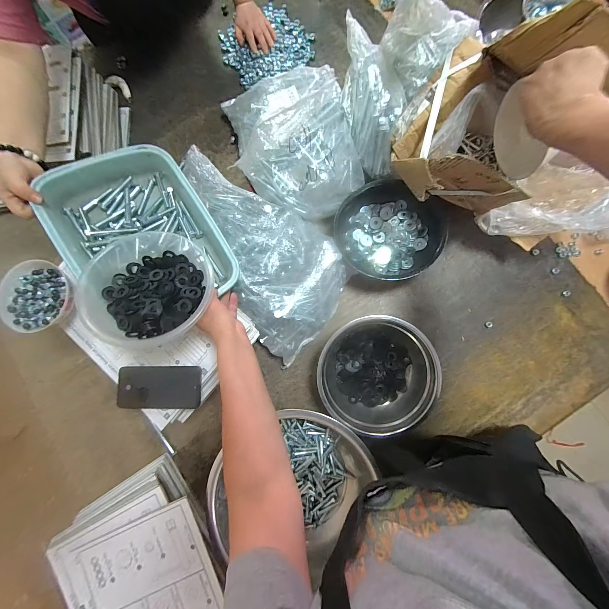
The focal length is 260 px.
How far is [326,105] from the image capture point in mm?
537

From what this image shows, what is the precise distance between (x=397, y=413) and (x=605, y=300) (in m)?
0.519

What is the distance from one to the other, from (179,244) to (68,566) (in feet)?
1.823

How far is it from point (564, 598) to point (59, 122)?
0.848 metres

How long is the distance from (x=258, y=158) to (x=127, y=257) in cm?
32.6

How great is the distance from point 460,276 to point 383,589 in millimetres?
587

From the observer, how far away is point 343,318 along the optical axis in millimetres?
632

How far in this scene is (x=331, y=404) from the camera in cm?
54.3

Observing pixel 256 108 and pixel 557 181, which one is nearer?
pixel 557 181

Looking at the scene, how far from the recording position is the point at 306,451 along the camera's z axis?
1.835ft

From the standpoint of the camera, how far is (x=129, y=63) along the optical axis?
641 mm

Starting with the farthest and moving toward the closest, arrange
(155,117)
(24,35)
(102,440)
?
(155,117), (102,440), (24,35)

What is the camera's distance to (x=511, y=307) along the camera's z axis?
1.969 ft

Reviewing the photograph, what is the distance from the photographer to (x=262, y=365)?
619mm

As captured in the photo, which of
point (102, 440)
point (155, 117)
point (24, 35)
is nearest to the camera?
point (24, 35)

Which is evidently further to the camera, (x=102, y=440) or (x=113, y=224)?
(x=102, y=440)

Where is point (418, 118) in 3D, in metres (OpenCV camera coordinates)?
(0.204, -0.333, 0.467)

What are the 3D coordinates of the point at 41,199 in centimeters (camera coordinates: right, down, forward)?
(-39.2, -15.6, 38.9)

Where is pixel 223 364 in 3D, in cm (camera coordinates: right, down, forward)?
(-12.0, 8.8, 38.5)

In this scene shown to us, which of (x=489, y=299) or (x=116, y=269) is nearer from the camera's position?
(x=116, y=269)

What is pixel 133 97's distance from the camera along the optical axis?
0.638 m

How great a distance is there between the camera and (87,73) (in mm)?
536

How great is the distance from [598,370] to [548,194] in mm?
395
